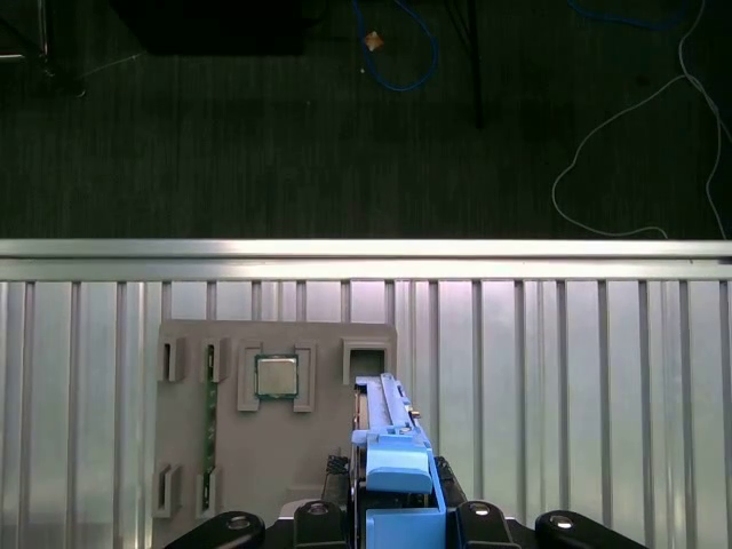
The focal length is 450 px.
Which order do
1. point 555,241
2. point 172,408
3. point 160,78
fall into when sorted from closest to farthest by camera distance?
point 172,408 < point 555,241 < point 160,78

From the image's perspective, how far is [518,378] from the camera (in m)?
0.410

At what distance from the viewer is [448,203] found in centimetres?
124.2

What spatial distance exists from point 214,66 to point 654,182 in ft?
4.194

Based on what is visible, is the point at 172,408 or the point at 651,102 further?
the point at 651,102

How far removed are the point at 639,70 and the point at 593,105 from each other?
182mm

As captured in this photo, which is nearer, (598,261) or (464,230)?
(598,261)

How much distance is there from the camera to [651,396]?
1.362 feet

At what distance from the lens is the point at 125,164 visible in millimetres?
1205

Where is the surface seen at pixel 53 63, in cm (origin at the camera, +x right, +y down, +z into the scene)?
(-76.7, -53.1, 109.6)

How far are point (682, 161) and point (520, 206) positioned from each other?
50.2 cm

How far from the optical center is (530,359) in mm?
412

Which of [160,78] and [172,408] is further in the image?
[160,78]

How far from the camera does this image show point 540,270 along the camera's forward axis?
416mm

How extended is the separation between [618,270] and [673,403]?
0.133 m

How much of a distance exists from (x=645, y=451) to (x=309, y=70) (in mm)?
1179

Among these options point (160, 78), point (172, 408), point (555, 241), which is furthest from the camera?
point (160, 78)

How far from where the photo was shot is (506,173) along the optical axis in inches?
49.39

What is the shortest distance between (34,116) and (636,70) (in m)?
1.678

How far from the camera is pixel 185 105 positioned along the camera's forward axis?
3.997 feet

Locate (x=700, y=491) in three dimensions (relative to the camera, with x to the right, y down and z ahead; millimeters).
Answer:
(309, 195, 413)

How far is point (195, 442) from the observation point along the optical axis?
38.5cm

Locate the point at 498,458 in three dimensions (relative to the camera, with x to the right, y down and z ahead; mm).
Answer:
(119, 161, 406)
